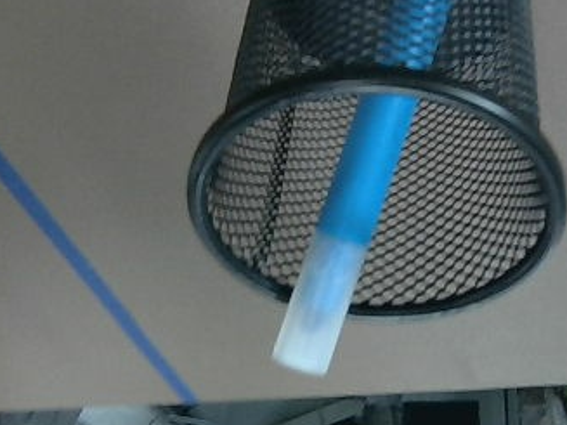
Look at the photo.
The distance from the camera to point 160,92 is 30.1 centimetres.
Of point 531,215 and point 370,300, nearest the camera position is point 531,215.
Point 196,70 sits 28.9 centimetres from the camera.
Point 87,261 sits 39.5 centimetres from the camera.
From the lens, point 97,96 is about 30.6 centimetres away.
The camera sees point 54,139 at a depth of 32.8 centimetres.
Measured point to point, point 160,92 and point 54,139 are 5.5 centimetres apart.
